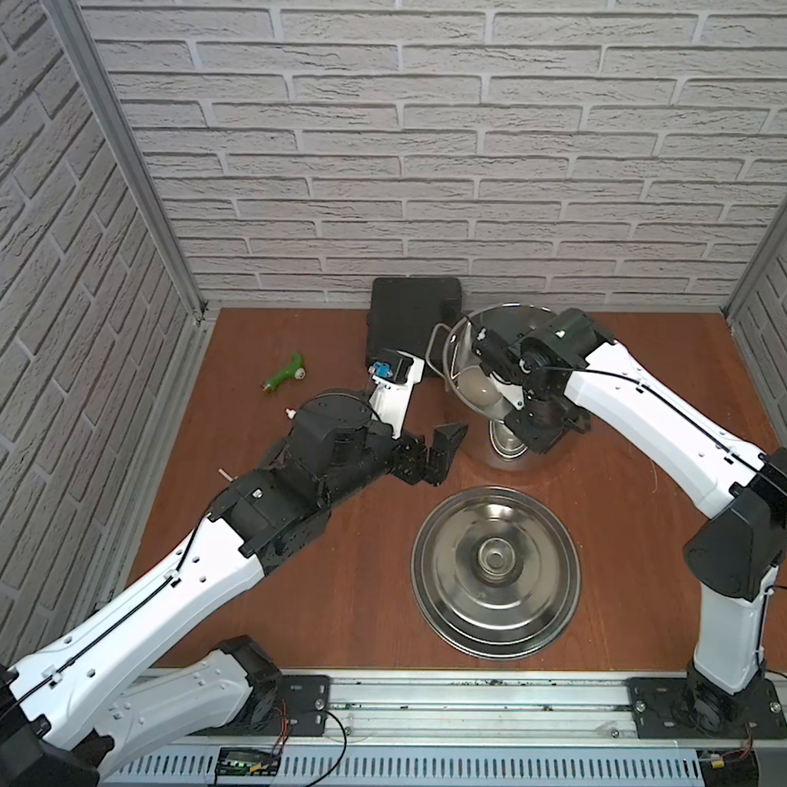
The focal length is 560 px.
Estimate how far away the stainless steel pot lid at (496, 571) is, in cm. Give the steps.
Actual span ≈ 26.5 cm
Endpoints: (411, 571), (582, 571)
Apparent span = 582 - 411 = 171 px
Depth = focal length * actual span / apparent span = 560 * 26.5 / 171 = 86.8 cm
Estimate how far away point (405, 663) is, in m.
0.791
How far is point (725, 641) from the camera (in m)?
0.600
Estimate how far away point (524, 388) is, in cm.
63.5
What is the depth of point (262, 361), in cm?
113.8
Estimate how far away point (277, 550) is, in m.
0.500
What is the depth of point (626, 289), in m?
1.238
